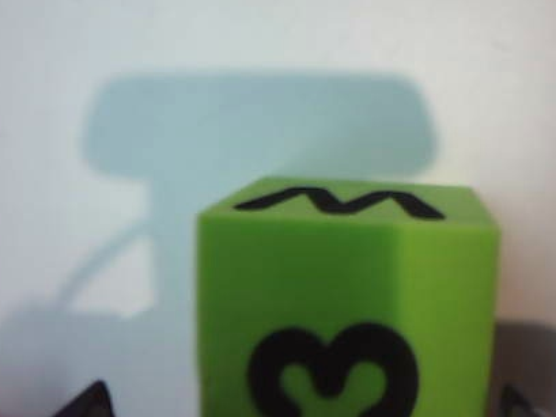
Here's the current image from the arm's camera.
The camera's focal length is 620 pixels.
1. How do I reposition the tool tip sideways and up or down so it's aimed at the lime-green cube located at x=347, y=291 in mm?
right by 7, up by 10
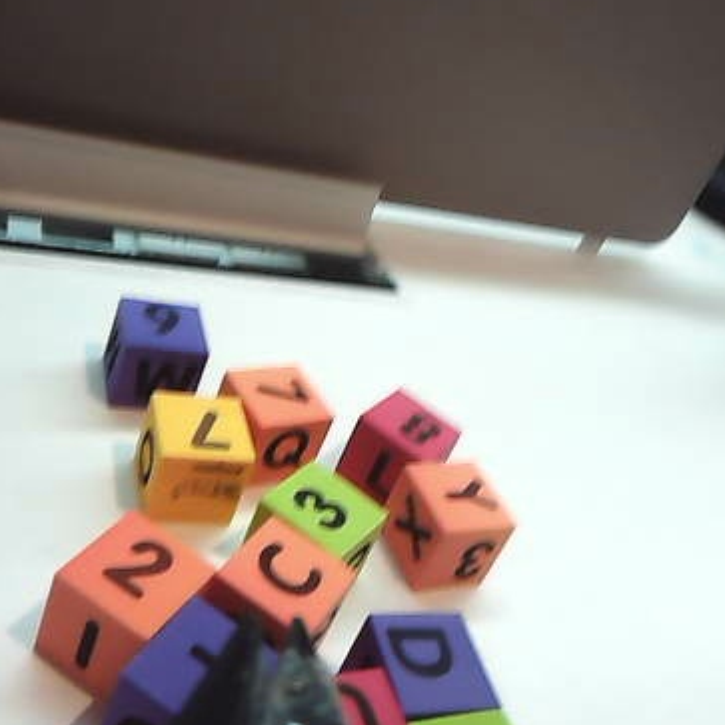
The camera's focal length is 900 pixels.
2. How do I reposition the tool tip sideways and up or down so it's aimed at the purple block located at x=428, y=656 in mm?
right by 39, down by 264
